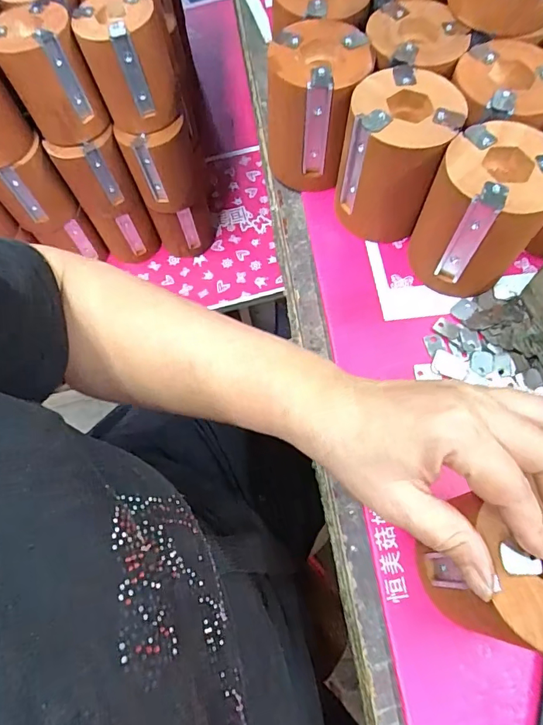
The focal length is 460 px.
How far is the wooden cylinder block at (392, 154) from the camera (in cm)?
36.9
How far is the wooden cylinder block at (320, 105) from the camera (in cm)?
39.1
